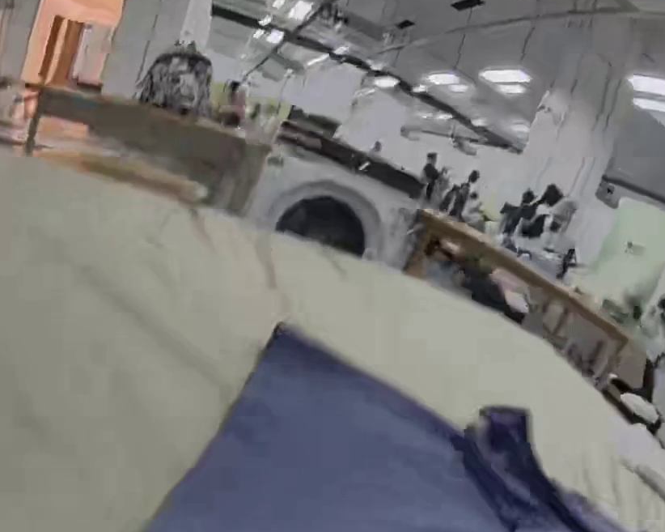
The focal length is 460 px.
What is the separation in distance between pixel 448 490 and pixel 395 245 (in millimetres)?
1471

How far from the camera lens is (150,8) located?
5.393m

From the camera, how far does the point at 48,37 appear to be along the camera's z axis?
5.179 meters

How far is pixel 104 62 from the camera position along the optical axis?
5.427 m

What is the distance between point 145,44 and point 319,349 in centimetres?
632.9

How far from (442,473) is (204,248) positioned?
489mm

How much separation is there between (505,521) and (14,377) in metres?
0.433

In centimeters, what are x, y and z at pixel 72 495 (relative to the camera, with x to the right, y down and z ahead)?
(-13.7, 12.5, 20.0)

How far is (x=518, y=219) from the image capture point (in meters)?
4.949

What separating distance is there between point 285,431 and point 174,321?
175 mm

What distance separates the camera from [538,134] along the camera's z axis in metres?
6.925

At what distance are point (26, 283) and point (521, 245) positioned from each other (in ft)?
16.015

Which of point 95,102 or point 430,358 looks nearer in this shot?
point 430,358

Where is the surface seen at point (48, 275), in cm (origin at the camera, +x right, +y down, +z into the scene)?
(-28.2, 0.1, 40.3)

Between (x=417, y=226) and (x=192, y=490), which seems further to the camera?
(x=417, y=226)

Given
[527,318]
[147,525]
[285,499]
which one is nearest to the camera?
[147,525]

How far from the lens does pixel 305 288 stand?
29.01 inches

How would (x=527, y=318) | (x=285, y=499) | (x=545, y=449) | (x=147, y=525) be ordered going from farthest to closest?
1. (x=527, y=318)
2. (x=545, y=449)
3. (x=285, y=499)
4. (x=147, y=525)

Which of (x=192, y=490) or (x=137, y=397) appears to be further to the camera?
(x=137, y=397)

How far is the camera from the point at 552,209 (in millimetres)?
4547

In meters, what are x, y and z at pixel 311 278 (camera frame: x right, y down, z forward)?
(-0.036, 0.021, 0.814)

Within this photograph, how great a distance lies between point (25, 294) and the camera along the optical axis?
13.87 inches

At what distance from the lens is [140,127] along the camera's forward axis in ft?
4.968
